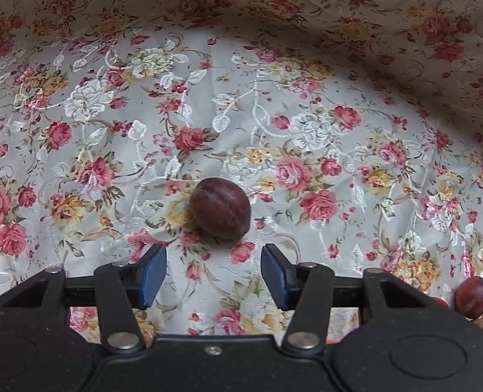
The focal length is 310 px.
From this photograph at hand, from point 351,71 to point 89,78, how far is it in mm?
247

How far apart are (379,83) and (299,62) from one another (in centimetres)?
8.8

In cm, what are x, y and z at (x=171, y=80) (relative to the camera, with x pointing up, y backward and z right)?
(9.6, -23.6, -5.7)

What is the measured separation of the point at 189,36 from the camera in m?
0.254

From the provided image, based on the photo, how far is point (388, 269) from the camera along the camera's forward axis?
20.3 cm

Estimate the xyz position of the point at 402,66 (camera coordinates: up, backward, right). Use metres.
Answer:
(0.126, -0.256, 0.165)

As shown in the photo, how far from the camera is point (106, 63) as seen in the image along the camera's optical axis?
23.8cm

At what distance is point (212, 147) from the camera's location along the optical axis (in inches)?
8.55

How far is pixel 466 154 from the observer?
0.261m

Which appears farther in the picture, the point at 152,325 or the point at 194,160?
the point at 194,160

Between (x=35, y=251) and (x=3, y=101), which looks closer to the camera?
(x=35, y=251)

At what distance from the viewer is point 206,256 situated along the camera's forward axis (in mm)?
194

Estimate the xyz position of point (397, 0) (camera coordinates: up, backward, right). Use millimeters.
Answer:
(158, -190, 134)

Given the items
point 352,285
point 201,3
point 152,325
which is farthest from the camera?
point 201,3

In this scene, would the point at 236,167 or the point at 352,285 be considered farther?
the point at 236,167

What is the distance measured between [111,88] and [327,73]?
0.641 feet

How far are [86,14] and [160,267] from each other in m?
0.286

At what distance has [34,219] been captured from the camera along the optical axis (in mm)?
183

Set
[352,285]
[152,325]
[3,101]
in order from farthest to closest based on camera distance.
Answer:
[3,101] > [152,325] > [352,285]

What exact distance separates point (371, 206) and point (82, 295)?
0.677 ft

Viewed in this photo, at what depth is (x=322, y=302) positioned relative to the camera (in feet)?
0.259

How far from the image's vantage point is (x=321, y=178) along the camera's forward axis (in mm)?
224

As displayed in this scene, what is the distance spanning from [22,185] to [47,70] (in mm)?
122
